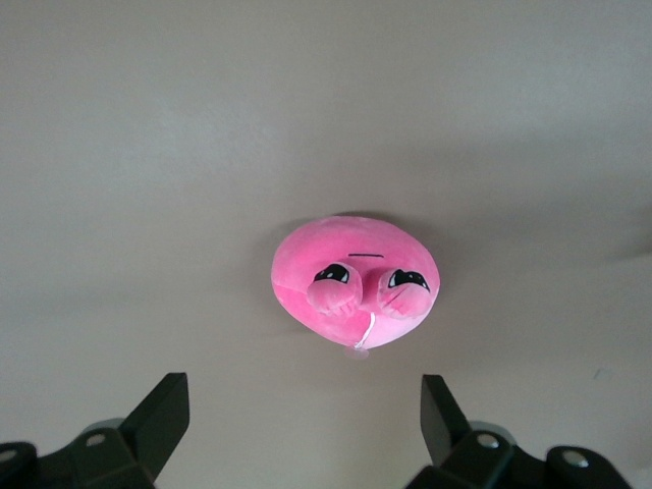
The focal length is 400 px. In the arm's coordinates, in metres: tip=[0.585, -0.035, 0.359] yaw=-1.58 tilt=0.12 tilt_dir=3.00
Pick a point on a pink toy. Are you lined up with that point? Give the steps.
Pink toy: at (354, 277)
Where the gripper would land: (322, 261)
Gap right in the picture ≈ 0.029 m
Gap up in the picture ≈ -0.005 m
Picture right, in the arm's axes = (cos(yaw), sin(yaw)) = (cos(-1.58), sin(-1.58)) = (-0.009, -1.000)
Picture up, in the arm's axes = (-sin(yaw), cos(yaw)) = (1.000, -0.009)
Move = gap right × picture right + gap up × picture up = 0.029 × (-0.009, -1.000) + (-0.005) × (1.000, -0.009) = (-0.005, -0.029) m
Target = tip + move = (0.585, -0.035) + (-0.005, -0.029) = (0.580, -0.064) m
Length of the move = √((-0.005)² + (-0.029)²) = 0.029 m
Lined up (within 0.02 m)? 0.029 ≥ 0.02, so no
